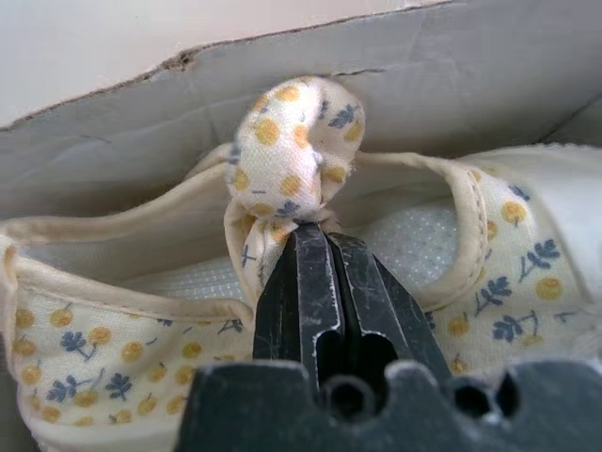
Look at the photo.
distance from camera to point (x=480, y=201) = 9 cm
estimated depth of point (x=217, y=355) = 11 cm
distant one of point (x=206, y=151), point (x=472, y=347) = point (x=206, y=151)
